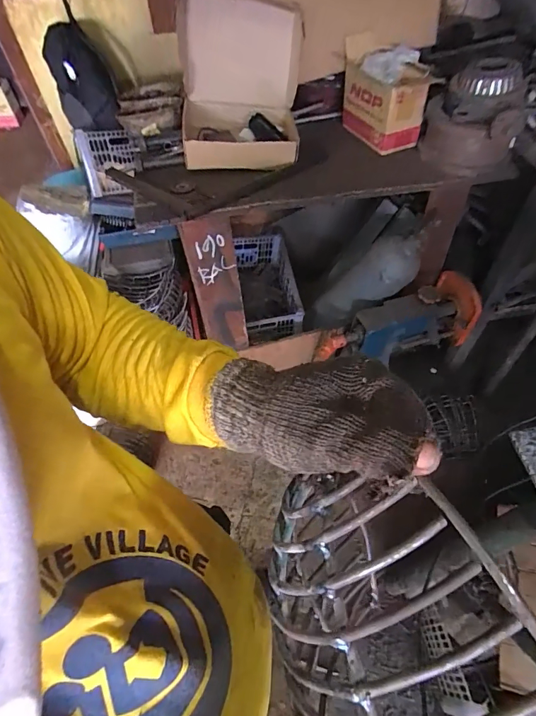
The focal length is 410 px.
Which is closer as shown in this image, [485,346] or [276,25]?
[276,25]

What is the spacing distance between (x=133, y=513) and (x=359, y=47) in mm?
1306

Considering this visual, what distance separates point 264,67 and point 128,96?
0.506 metres

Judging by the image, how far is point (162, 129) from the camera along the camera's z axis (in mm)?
1245

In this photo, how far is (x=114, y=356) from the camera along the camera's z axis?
1.017 ft

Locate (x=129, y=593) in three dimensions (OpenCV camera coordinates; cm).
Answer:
(-7.8, 13.3, 22.1)

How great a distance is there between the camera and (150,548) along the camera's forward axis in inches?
9.66

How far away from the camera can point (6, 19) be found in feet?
4.838

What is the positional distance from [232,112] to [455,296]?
0.804 m

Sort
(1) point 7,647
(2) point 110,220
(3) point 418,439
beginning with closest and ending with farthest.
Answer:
(1) point 7,647 < (3) point 418,439 < (2) point 110,220

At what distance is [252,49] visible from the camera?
104.0 cm

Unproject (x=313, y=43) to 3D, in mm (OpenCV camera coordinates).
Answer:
(120, -809, 1114)

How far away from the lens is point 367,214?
58.57 inches

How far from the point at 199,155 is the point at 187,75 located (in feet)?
0.767

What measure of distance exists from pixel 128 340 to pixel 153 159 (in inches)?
38.88

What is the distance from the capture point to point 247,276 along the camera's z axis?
1668 millimetres

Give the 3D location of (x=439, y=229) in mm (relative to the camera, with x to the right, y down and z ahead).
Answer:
(518, -382, 1244)

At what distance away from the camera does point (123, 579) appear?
0.223 metres

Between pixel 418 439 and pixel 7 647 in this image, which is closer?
pixel 7 647

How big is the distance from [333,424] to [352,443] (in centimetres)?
1.4

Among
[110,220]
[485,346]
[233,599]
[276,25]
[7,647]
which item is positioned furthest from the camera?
[485,346]

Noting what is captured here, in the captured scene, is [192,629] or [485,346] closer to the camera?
[192,629]

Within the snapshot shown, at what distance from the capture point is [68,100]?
1.469m
